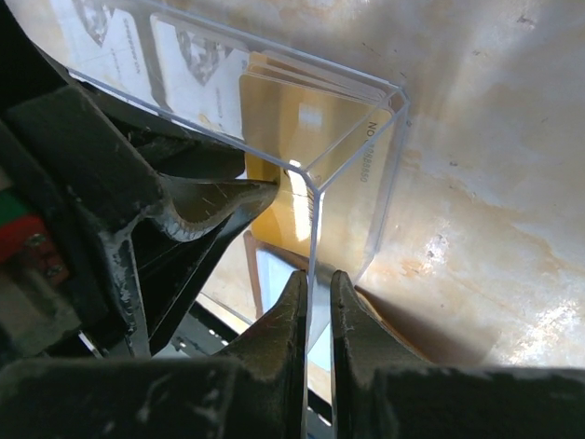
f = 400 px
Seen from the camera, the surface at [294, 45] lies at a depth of 157 millimeters.
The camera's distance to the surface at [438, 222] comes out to 160 millimeters.
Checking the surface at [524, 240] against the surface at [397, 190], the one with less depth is the surface at [524, 240].
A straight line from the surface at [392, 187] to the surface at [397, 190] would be 2 millimeters long.
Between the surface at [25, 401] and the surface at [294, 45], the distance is 150 millimeters.
